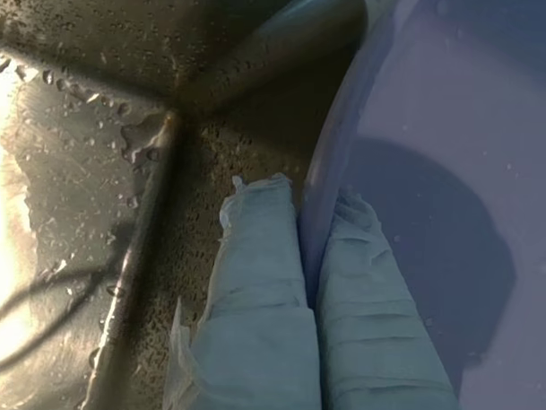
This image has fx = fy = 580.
### Tell me the distance from the viewpoint to pixel [472, 157]. Report lengths in cm. Leave out the unit.
18

### Is pixel [494, 49] or is pixel [30, 50] the farther one from the camera?
pixel [30, 50]

### In three-dimensional space, how far apart are pixel [494, 49] and pixel [413, 201] (cm)? Leave out the unit.
5

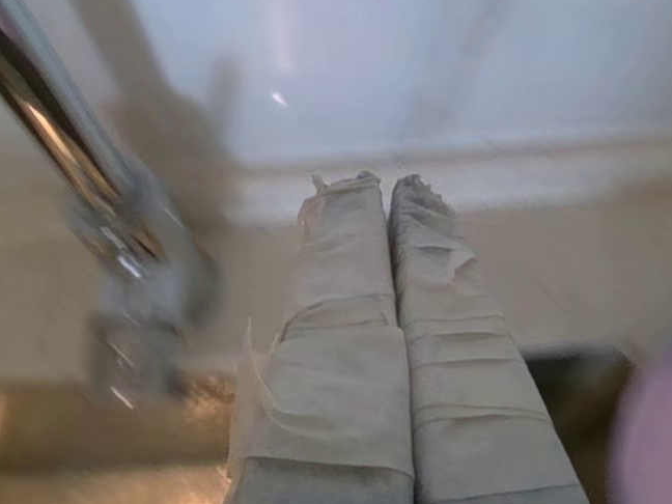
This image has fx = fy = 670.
### Tell me the distance from the viewpoint to pixel [526, 149]. Report lengths in cm. Leave out the unit.
37

### Is pixel [490, 87] or is pixel [77, 344] the farther one from the camera?
pixel [77, 344]

### In three-dimensional space, how far apart are pixel [526, 149] and pixel [666, 66] (cm)? Leave out the unit.
8

